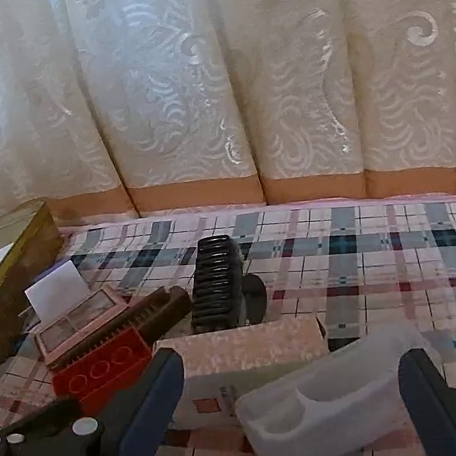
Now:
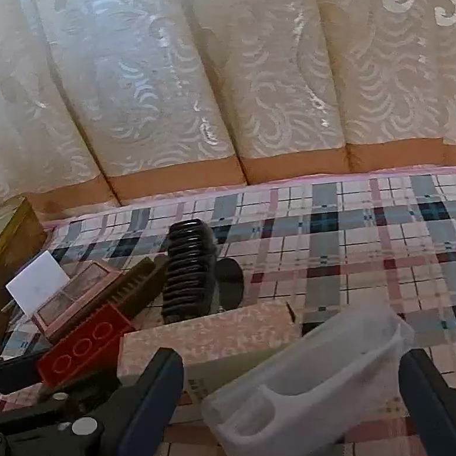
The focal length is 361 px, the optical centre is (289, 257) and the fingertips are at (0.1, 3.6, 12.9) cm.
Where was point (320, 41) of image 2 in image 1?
[345, 69]
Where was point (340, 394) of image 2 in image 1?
[366, 403]
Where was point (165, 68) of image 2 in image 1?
[194, 86]
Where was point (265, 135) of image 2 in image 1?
[287, 157]
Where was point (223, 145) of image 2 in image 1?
[246, 164]
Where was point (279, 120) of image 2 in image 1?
[302, 143]
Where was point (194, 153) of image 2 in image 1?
[216, 170]
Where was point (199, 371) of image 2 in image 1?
[231, 378]
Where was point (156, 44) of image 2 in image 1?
[187, 61]
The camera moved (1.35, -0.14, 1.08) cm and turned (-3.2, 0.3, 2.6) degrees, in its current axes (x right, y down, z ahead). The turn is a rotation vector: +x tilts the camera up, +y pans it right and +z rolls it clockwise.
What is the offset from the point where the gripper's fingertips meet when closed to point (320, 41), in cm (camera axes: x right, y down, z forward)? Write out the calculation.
Same point in image 1: (345, 69)
Lens distortion: too large to triangulate
Depth ≈ 24.5 cm
Right of the camera ≈ 2.4 cm
Down from the camera ≈ -16.9 cm
From the fingertips = (right, down, depth) − fingertips = (2.4, -16.9, 24.5) − (0.1, 3.6, 12.9) = (2.3, -20.5, 11.6) cm
Would closing now pinch that exact spot? no
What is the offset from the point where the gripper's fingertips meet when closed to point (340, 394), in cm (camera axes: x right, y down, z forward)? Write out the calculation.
Same point in image 1: (366, 403)
Lens distortion: too large to triangulate
Depth ≈ 11.2 cm
Right of the camera ≈ 1.7 cm
Down from the camera ≈ 4.5 cm
From the fingertips = (right, down, depth) − fingertips = (1.7, 4.5, 11.2) − (0.1, 3.6, 12.9) = (1.6, 0.9, -1.7) cm
Would closing now pinch that exact spot? yes
